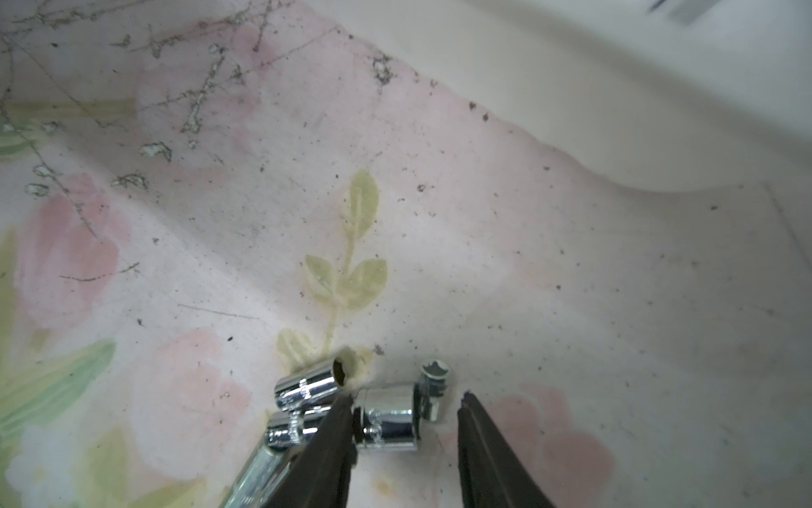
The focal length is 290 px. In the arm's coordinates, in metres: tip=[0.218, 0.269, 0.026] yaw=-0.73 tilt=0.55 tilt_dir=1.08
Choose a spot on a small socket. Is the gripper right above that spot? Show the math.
Small socket: pixel (433, 386)
Going straight down, the gripper lands at: (404, 409)
Offset right in the picture ~ 0.010 m
Offset up in the picture ~ 0.004 m
Picture right, in the arm's axes = (cos(yaw), sin(yaw)) = (cos(-0.73), sin(-0.73)) = (0.745, -0.667)
Picture up, in the arm's axes = (-sin(yaw), cos(yaw)) = (0.667, 0.745)
Move = offset right * picture right + offset up * picture up = 0.010 * (0.745, -0.667) + 0.004 * (0.667, 0.745) = (0.010, -0.004) m
Target = tip + move = (0.218, 0.269) + (0.010, -0.004) = (0.228, 0.265) m
Length of the move = sqrt(0.010**2 + (-0.004)**2) = 0.011 m
Lined up (within 0.02 m)? 0.011 < 0.02, so yes
